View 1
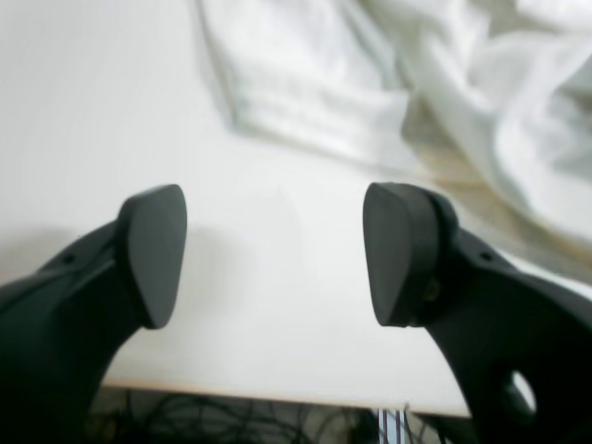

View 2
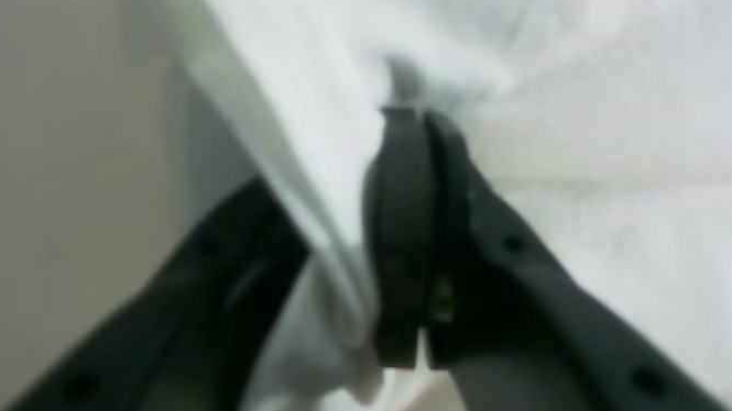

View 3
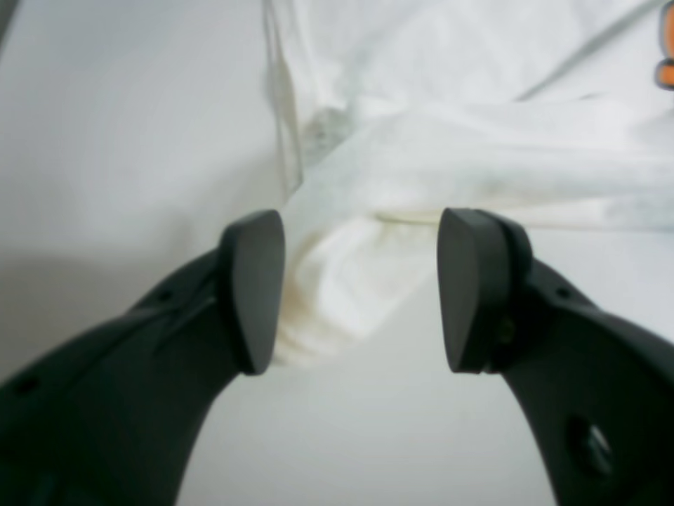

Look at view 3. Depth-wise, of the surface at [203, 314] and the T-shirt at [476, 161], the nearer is the surface at [203, 314].
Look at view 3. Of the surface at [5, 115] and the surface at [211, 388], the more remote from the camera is the surface at [5, 115].
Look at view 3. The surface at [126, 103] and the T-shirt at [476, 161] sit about 21.4 cm from each other.
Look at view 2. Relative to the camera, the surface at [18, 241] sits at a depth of 11.4 cm.
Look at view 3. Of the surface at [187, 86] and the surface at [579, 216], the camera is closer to the surface at [579, 216].
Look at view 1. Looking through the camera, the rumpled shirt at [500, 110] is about 16.2 cm away.
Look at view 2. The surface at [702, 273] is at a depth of 14.2 cm.
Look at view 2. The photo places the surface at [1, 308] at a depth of 11.6 cm.
